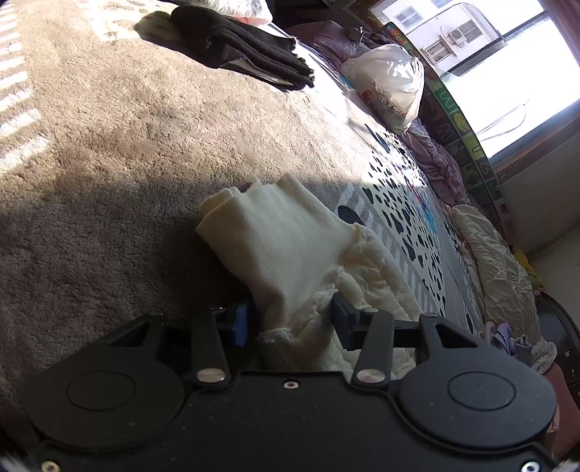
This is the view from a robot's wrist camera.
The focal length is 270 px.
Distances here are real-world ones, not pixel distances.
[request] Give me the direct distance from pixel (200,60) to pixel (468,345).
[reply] 0.320 metres
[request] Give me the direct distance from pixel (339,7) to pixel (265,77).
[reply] 1.598 metres
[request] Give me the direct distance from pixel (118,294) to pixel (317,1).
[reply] 1.921 metres
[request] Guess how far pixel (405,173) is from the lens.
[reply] 0.769 metres
